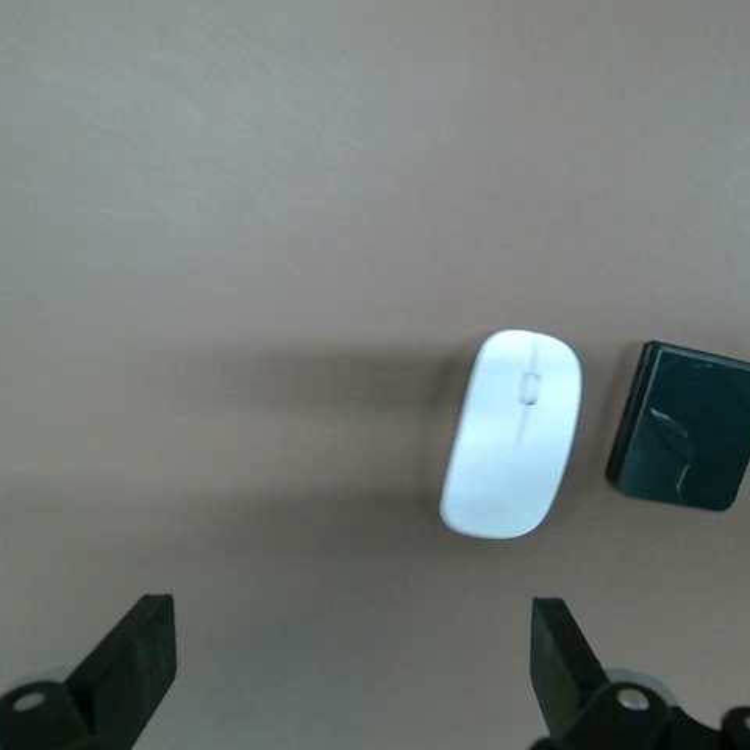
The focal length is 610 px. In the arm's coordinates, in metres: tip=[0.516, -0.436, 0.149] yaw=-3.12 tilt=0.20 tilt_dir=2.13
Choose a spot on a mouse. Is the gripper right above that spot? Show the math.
Mouse: at (517, 422)
Going straight down, the gripper lands at: (340, 419)
Gap right in the picture ≈ 0.093 m
Gap up in the picture ≈ -0.001 m
Picture right, in the arm's axes = (cos(yaw), sin(yaw)) = (cos(-3.12), sin(-3.12)) = (-1.000, -0.022)
Picture up, in the arm's axes = (-sin(yaw), cos(yaw)) = (0.022, -1.000)
Move = gap right × picture right + gap up × picture up = 0.093 × (-1.000, -0.022) + (-0.001) × (0.022, -1.000) = (-0.093, -0.001) m
New position = tip + move = (0.516, -0.436) + (-0.093, -0.001) = (0.423, -0.437) m
Length of the move = √((-0.093)² + (-0.001)²) = 0.093 m
Lined up (within 0.02 m)? 0.093 ≥ 0.02, so no
